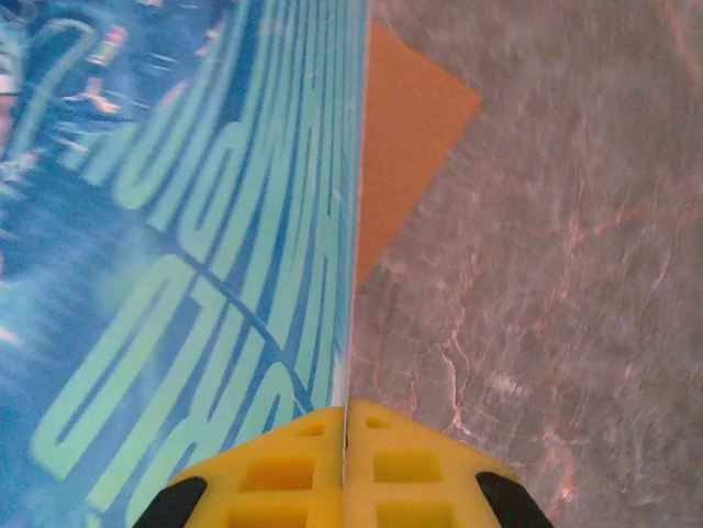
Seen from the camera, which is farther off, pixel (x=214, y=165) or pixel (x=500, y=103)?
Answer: Pixel (x=500, y=103)
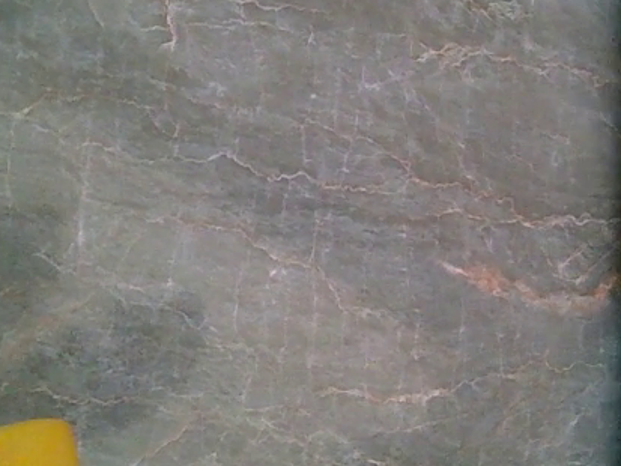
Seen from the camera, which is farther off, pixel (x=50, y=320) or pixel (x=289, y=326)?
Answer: Pixel (x=289, y=326)
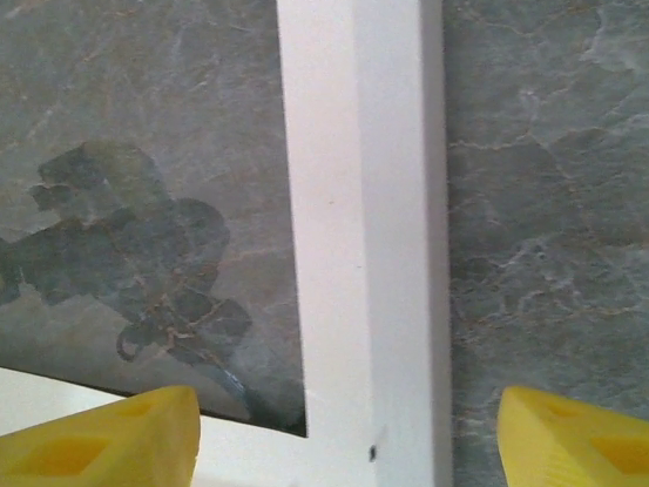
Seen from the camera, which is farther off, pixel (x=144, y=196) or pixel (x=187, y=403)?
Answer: Pixel (x=144, y=196)
